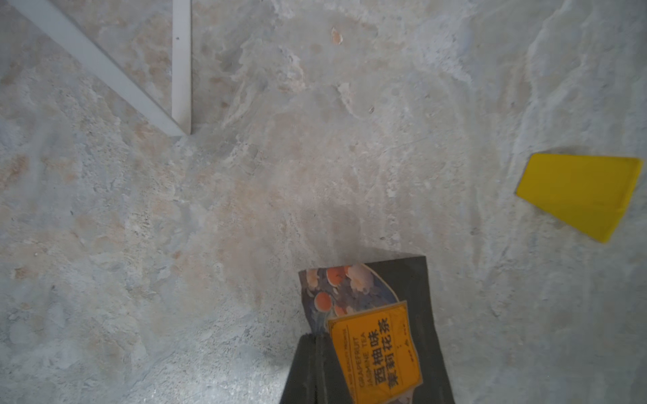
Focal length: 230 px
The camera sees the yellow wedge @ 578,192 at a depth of 128 millimetres.
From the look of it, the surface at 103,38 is 158 millimetres from the camera.
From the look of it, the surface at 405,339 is 116 millimetres from the camera.
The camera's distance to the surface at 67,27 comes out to 73 millimetres.
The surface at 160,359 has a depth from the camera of 129 millimetres.
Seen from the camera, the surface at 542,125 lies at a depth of 147 millimetres.
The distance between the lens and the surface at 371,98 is 150 millimetres.
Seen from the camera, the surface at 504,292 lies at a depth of 133 millimetres.
